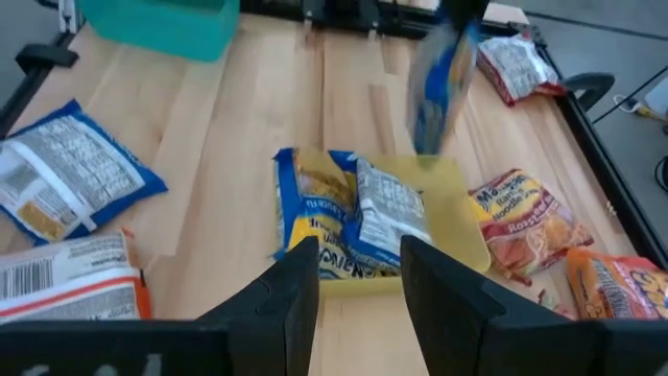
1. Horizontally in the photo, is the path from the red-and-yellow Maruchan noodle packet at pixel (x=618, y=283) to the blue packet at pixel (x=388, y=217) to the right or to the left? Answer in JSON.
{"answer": "left"}
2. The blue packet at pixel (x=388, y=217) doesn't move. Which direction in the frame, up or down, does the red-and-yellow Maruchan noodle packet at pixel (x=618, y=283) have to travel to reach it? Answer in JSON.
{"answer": "up"}
